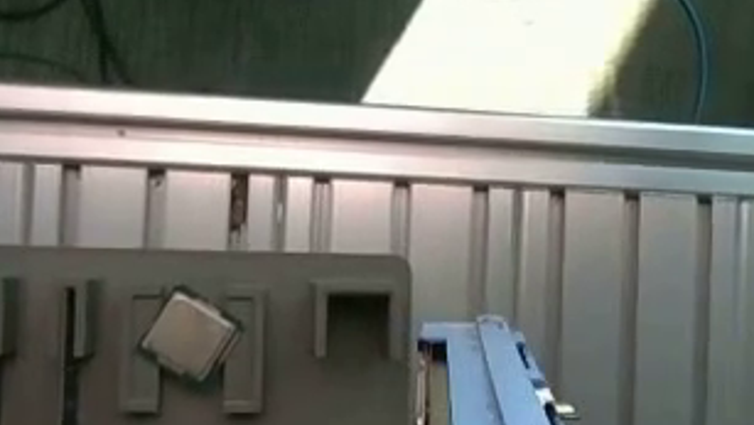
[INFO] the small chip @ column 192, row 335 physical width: 1.4 in.
